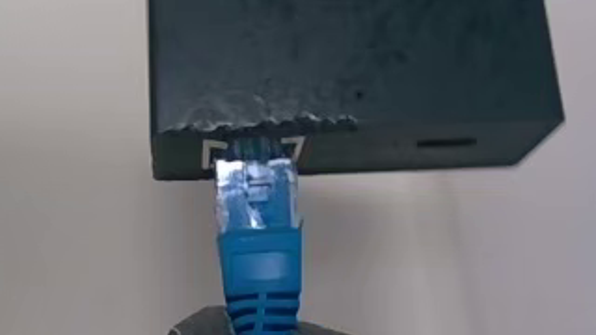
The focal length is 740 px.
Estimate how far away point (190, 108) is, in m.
0.097
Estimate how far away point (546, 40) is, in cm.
10.0
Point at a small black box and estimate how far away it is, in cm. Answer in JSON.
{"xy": [347, 0], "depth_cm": 10.0}
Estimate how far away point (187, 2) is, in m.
0.100
